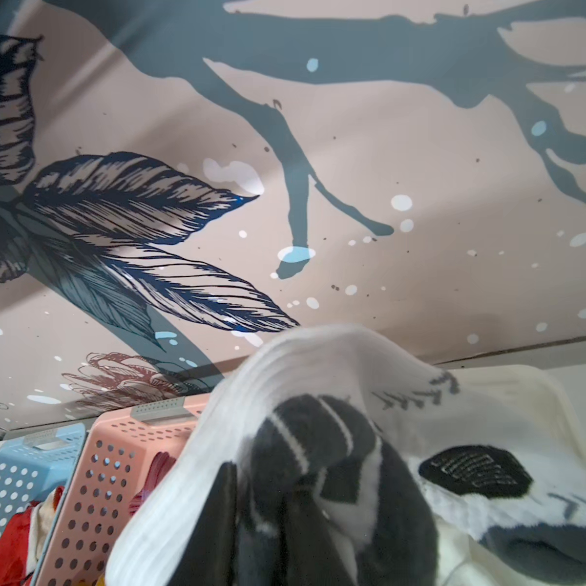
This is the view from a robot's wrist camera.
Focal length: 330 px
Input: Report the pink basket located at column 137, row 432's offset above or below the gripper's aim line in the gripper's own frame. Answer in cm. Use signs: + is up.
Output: -23.5
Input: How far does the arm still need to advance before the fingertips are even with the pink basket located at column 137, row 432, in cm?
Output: 22.1
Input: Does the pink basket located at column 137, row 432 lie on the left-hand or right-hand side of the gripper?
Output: left
